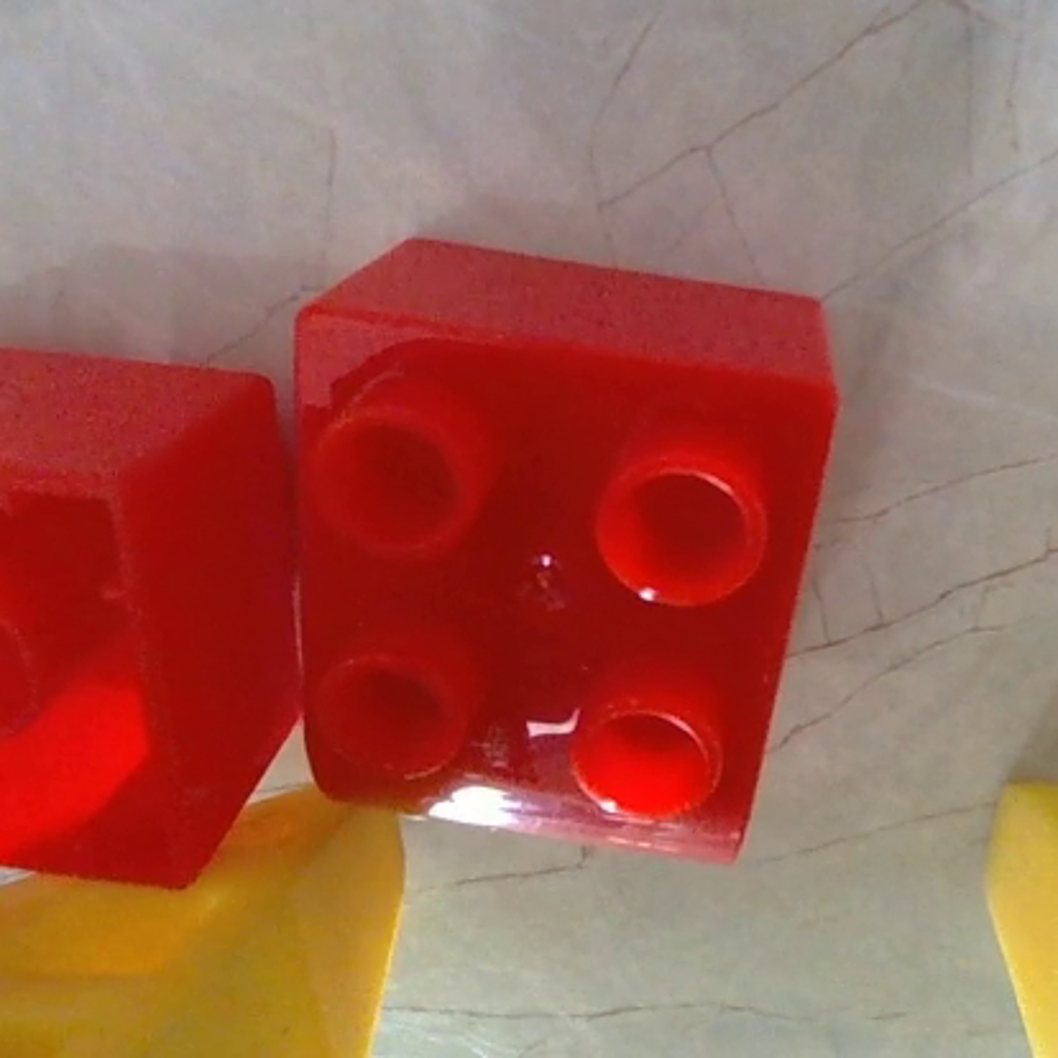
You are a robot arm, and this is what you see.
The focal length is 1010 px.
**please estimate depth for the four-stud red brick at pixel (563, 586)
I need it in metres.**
The camera is separated from the four-stud red brick at pixel (563, 586) by 0.064 metres.

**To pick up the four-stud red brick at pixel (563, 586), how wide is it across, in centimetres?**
Edge to edge, the four-stud red brick at pixel (563, 586) spans 3.2 centimetres.

